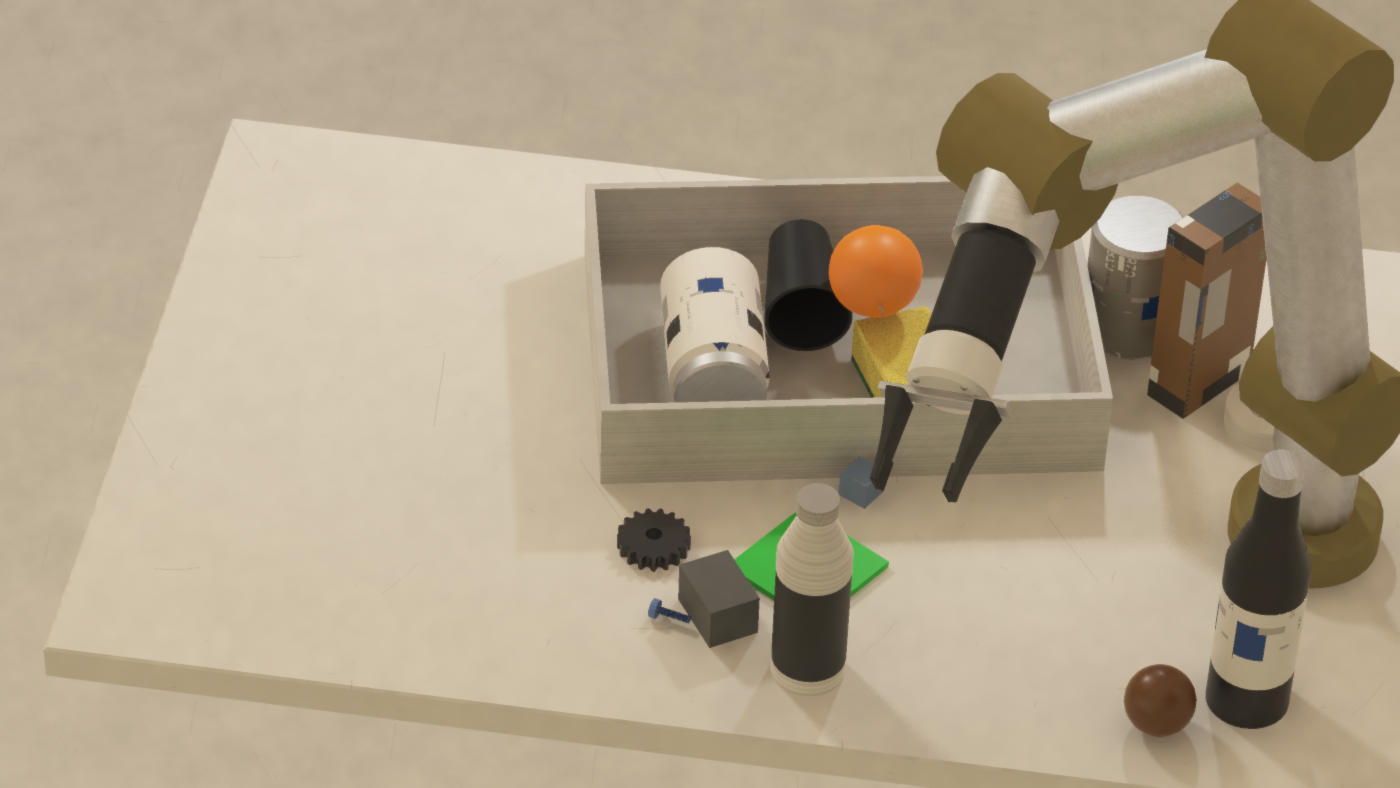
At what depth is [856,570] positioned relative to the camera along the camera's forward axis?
10.898 feet

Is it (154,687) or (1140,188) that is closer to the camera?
(154,687)

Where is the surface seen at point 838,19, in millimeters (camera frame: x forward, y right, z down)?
(5030, 154, -416)

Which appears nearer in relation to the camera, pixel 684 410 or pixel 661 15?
pixel 684 410

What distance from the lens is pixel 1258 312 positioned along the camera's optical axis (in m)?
3.457

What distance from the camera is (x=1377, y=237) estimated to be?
4781 mm

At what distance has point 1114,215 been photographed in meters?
3.464

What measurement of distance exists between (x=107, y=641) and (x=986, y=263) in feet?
2.356

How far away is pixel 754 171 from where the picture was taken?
190.29 inches

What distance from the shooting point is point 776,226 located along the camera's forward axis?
140.29 inches

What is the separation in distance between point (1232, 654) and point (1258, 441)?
0.956 ft

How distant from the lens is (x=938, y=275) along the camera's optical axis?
11.714 feet

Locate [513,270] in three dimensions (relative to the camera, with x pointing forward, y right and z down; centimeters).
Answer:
(356.6, -14.7, -9.7)

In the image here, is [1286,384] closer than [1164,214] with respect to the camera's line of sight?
Yes

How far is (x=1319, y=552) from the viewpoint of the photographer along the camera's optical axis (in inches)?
130.20

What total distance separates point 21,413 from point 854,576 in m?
1.449

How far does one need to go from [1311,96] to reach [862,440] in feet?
1.852
